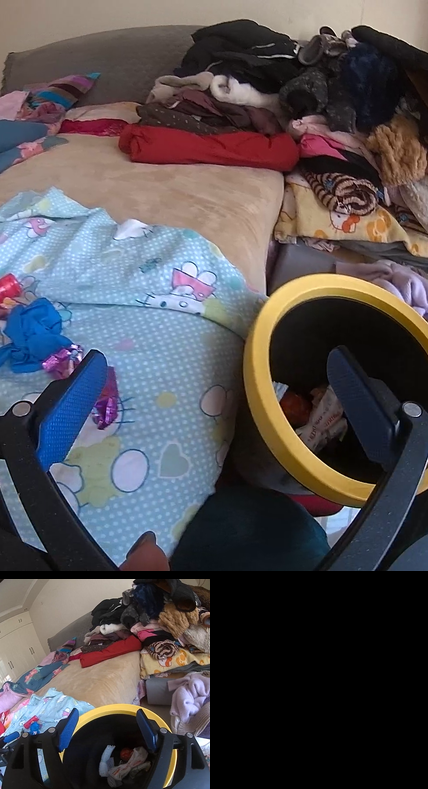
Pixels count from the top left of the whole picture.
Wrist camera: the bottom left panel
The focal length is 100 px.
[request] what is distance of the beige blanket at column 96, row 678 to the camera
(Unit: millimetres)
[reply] 524mm
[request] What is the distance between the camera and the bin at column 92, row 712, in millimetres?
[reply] 270mm
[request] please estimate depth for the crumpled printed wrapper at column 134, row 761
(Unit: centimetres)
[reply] 24.7cm
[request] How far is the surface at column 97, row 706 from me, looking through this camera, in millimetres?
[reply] 388mm
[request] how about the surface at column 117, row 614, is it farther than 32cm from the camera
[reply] yes
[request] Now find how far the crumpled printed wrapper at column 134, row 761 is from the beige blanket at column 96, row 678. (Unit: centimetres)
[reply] 42.4cm
